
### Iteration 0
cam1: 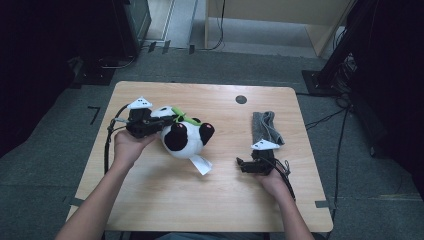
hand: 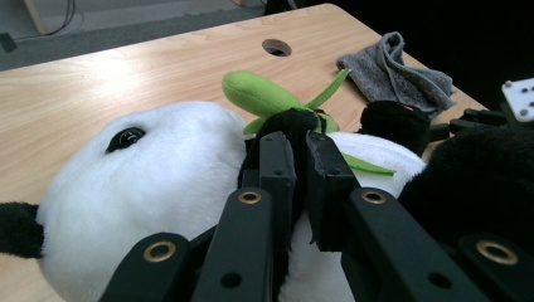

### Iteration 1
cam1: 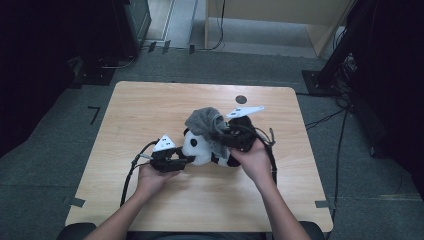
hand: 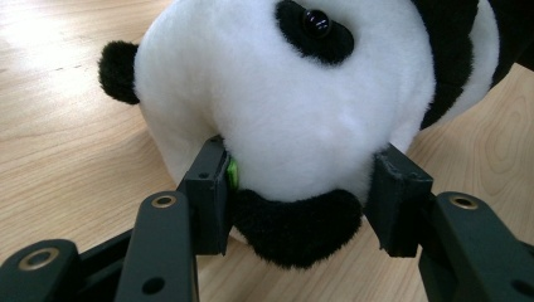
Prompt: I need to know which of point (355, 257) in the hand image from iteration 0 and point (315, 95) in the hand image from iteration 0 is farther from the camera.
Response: point (315, 95) in the hand image from iteration 0

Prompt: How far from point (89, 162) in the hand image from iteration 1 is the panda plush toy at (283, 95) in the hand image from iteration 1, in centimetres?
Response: around 12.2 centimetres

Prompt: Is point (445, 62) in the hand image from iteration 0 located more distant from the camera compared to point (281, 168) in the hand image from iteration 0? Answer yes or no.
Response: yes

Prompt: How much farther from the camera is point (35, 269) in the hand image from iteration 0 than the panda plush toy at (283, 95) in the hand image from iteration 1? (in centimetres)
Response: 11.0 centimetres

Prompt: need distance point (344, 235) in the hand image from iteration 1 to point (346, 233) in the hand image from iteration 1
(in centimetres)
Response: around 0.1 centimetres

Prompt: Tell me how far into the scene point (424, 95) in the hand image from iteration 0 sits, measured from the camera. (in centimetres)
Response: around 37.5 centimetres

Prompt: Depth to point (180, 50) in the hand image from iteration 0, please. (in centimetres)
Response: around 37.6 centimetres

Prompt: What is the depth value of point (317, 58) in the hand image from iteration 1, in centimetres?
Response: around 8.2 centimetres

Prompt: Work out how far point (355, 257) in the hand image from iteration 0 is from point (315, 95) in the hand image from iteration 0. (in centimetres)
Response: around 33.4 centimetres

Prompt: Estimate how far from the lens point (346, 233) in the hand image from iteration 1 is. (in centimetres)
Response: around 7.8 centimetres

